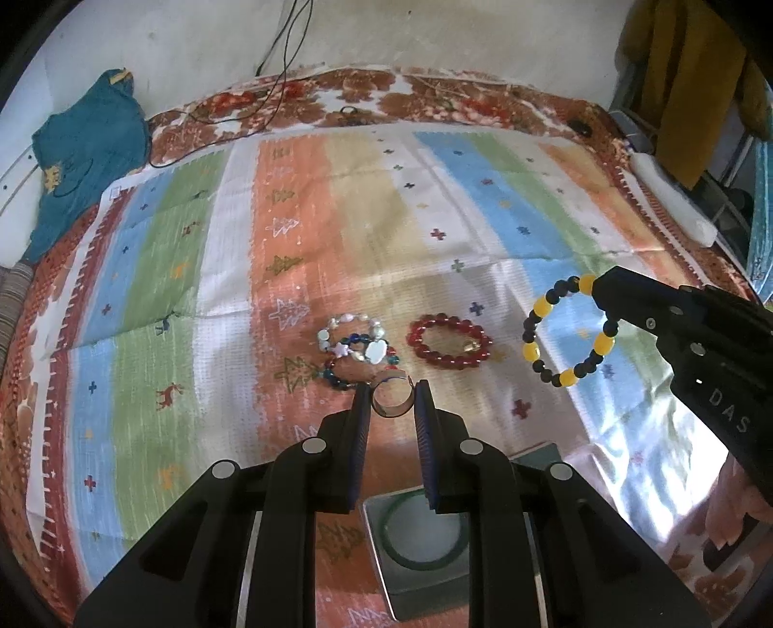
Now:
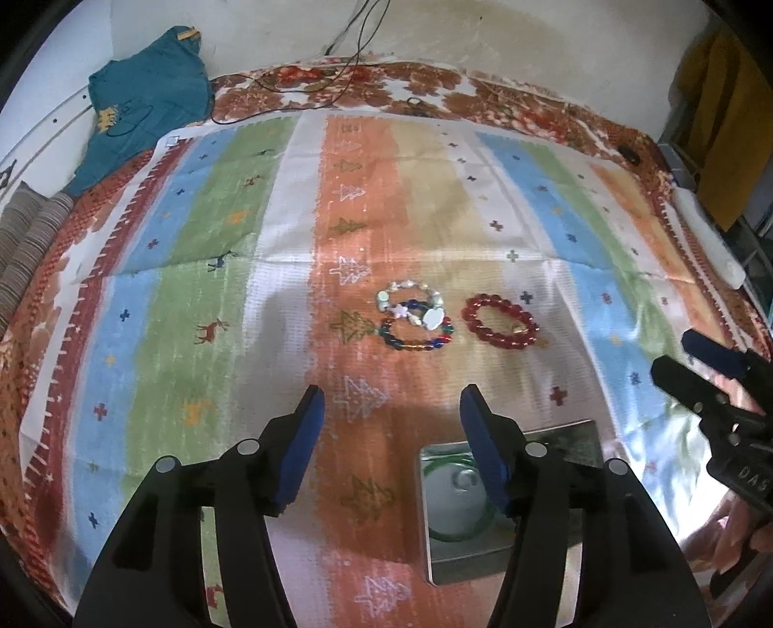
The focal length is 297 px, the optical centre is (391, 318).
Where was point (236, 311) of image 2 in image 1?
[187, 373]
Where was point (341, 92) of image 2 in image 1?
[273, 114]
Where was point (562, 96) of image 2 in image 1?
[503, 78]
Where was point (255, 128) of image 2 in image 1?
[190, 168]
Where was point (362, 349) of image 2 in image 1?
[308, 395]
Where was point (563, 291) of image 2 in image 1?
[517, 293]
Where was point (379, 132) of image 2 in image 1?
[311, 151]
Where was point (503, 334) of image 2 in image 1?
[452, 354]
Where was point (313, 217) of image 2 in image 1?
[249, 260]
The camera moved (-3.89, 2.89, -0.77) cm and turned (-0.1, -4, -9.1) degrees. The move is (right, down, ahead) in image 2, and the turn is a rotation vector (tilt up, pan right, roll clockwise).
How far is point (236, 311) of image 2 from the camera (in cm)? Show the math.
Match in image 1: (187, 373)
Lens distortion: too large to triangulate
Depth ~ 25.7 cm
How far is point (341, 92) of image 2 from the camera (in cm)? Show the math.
Match in image 1: (273, 114)
Lens distortion: too large to triangulate
Depth ~ 55.8 cm
